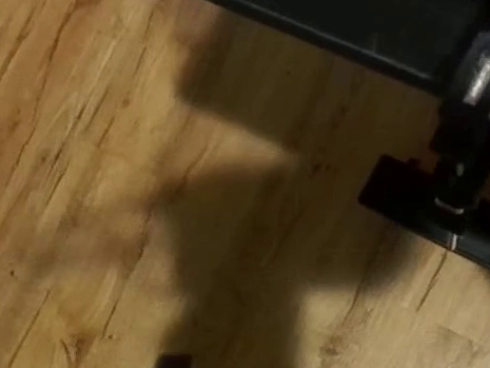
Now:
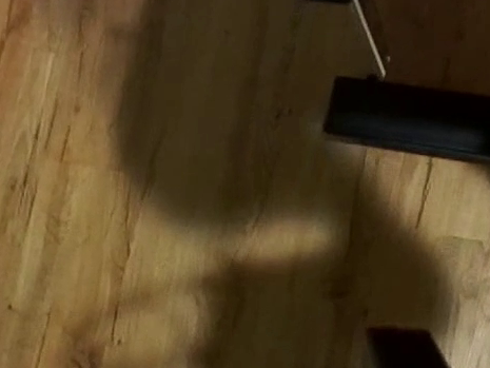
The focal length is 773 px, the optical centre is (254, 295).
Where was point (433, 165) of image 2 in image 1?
[447, 258]
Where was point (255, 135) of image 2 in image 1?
[290, 180]
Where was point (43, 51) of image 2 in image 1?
[107, 35]
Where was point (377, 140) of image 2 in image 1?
[403, 221]
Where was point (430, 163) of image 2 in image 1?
[445, 256]
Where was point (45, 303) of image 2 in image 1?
[48, 279]
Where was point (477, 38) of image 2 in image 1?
out of view
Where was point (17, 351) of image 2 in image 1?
[9, 318]
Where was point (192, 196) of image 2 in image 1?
[215, 220]
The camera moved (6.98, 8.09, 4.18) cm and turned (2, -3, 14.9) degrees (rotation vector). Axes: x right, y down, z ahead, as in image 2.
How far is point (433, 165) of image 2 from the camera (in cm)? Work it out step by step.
Match in image 1: (447, 258)
Lens distortion: small
Corrected for the turn = (447, 258) rotated by (-2, 3, -14.9) degrees = (477, 230)
Shift in y = 230 − 165 = 65 px
Pixels from centre = 230 − 295 = -65 px
Depth = (focal length × move down − pixels from centre × move ahead) ÷ shift = (773 × 8.09 − (-65) × 4.18) ÷ 65 = (6253.57 − (-271.7)) ÷ 65 = 6525.27 ÷ 65 = 100.4 cm
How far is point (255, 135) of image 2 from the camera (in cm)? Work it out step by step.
Match in image 1: (290, 180)
Lens distortion: small
Corrected for the turn = (290, 180) rotated by (-2, 3, -14.9) degrees = (303, 196)
Shift in y = 196 − 135 = 61 px
Pixels from centre = 196 − 295 = -99 px
Depth = (focal length × move down − pixels from centre × move ahead) ÷ shift = (773 × 8.09 − (-99) × 4.18) ÷ 61 = (6253.57 − (-413.82)) ÷ 61 = 6667.39 ÷ 61 = 109.3 cm
